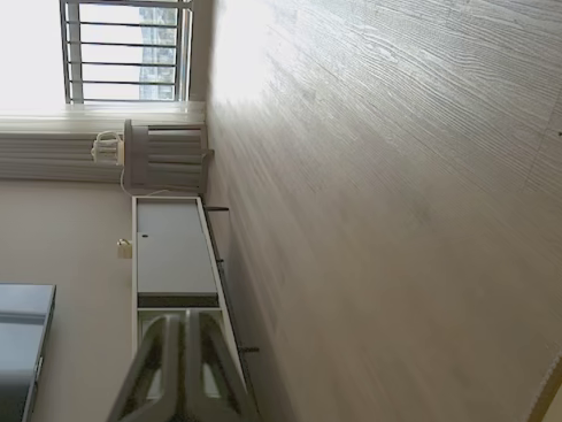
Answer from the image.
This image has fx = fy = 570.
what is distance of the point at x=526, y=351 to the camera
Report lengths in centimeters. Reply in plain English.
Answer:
The point at x=526, y=351 is at a depth of 78.9 centimeters.
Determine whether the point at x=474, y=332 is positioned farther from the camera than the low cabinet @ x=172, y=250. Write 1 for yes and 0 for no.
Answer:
0
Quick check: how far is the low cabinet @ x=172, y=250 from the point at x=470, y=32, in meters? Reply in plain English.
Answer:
The low cabinet @ x=172, y=250 and the point at x=470, y=32 sit about 1.685 meters from each other.
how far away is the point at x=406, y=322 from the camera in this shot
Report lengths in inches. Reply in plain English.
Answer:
Measured from the camera, the point at x=406, y=322 is 43.9 inches away.
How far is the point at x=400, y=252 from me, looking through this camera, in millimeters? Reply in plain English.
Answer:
The camera is separated from the point at x=400, y=252 by 1146 millimeters.
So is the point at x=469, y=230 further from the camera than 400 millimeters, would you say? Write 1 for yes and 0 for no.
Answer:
1
